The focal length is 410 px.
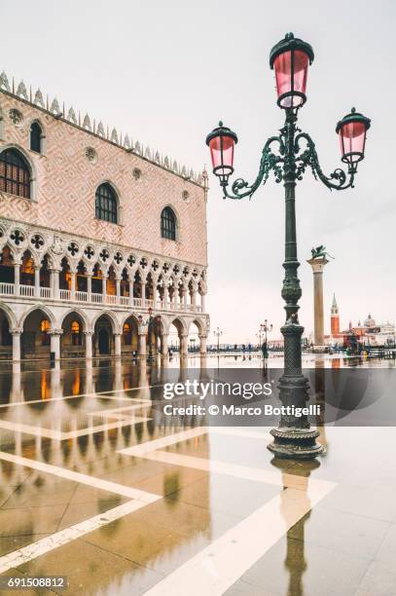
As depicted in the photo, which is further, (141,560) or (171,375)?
(171,375)

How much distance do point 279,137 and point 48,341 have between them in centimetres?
3102

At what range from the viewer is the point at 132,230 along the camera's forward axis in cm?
3594

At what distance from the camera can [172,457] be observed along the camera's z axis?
16.3 feet

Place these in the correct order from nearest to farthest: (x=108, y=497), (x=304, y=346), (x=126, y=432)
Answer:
1. (x=108, y=497)
2. (x=126, y=432)
3. (x=304, y=346)

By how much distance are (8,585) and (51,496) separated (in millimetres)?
1382

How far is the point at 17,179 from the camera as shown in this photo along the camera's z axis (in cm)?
2755

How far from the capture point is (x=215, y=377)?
49.6ft

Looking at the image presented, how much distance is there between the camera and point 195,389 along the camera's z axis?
11852 mm

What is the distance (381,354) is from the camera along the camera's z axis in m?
32.8

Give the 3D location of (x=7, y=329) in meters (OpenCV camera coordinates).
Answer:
(-14.35, 2.38, 31.19)

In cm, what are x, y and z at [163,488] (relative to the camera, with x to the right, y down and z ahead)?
(-32, 179, 389)

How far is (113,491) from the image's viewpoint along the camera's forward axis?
3838mm

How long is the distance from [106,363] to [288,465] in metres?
23.5

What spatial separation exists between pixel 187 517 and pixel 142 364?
22.7m

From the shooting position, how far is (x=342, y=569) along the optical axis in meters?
2.51

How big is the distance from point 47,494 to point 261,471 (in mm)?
2118

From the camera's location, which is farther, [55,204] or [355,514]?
[55,204]

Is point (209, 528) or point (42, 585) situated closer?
point (42, 585)

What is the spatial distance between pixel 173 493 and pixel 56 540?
1.16 m

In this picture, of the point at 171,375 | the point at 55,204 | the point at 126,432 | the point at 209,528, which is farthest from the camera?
the point at 55,204

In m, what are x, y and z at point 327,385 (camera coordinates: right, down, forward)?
(3.71, 2.50, 11.88)

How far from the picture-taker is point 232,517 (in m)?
3.23
